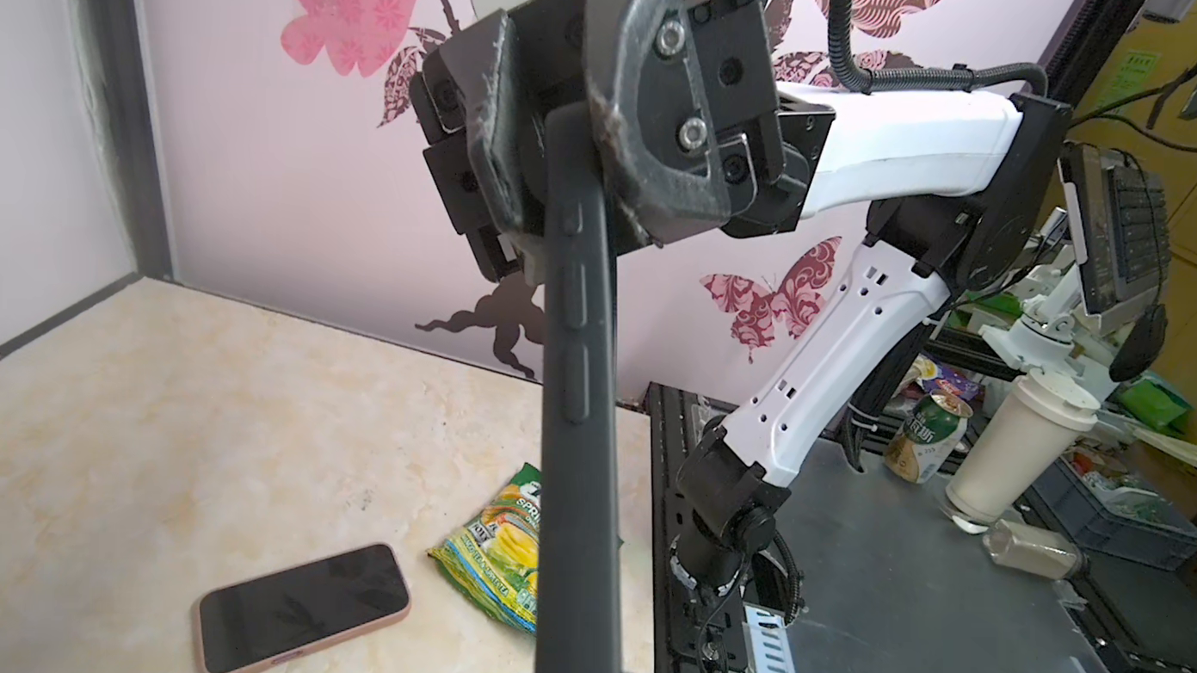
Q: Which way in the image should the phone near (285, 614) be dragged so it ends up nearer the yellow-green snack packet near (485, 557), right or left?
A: Right
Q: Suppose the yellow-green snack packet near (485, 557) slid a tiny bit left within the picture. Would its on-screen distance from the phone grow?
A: No
